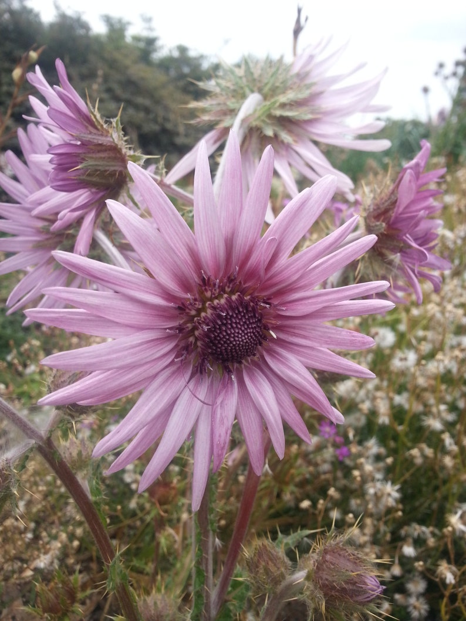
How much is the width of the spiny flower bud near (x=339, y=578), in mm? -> Roughly 18 millimetres.
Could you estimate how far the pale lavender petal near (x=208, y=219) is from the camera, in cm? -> Close to 13 centimetres.
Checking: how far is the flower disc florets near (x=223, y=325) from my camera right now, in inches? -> Estimated at 6 inches.
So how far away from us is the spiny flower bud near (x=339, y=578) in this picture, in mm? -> Approximately 138 millimetres.
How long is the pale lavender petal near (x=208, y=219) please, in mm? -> I'd say 26 millimetres.
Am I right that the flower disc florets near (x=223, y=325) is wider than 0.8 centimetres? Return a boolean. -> True
